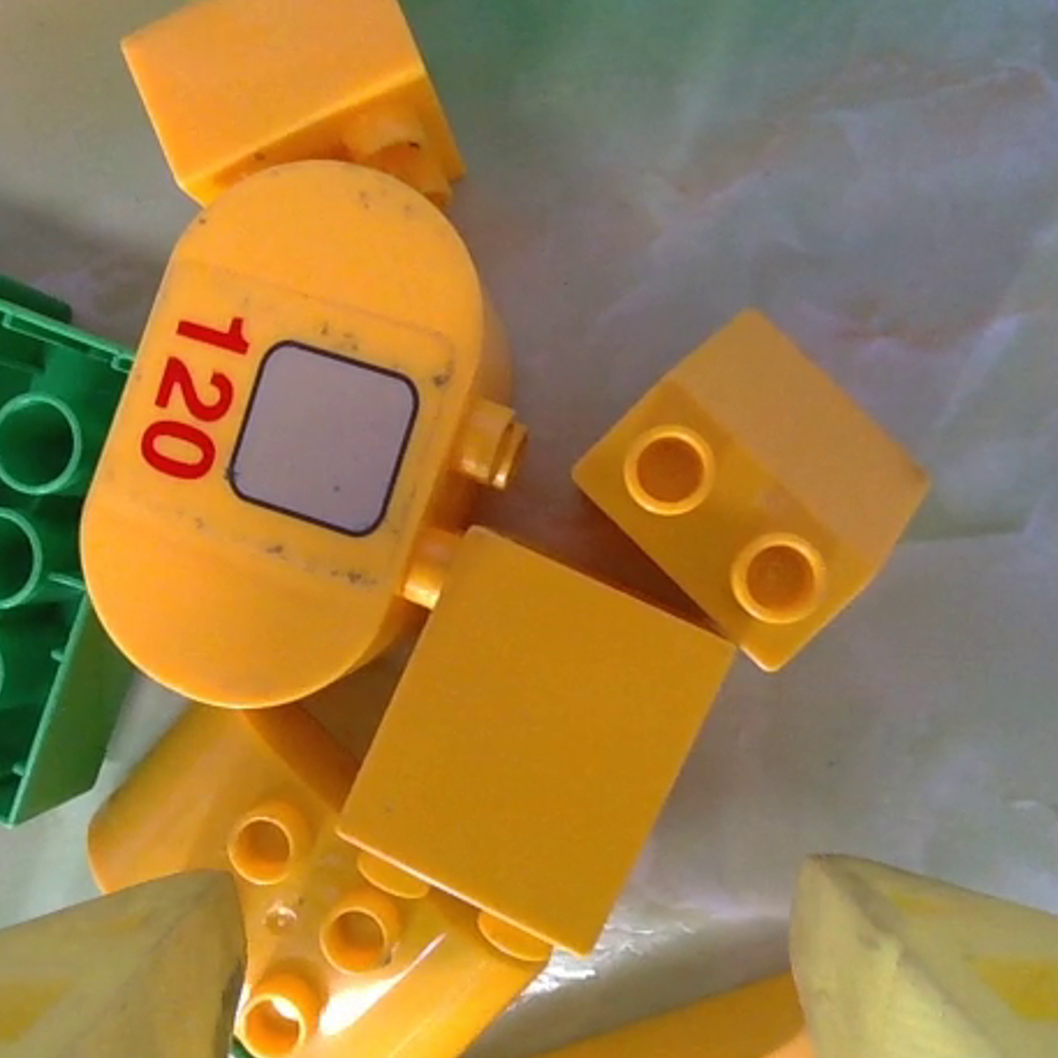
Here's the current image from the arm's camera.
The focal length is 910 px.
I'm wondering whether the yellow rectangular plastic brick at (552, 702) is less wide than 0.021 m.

no

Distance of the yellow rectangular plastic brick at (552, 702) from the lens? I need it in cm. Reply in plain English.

The yellow rectangular plastic brick at (552, 702) is at a depth of 9.8 cm.

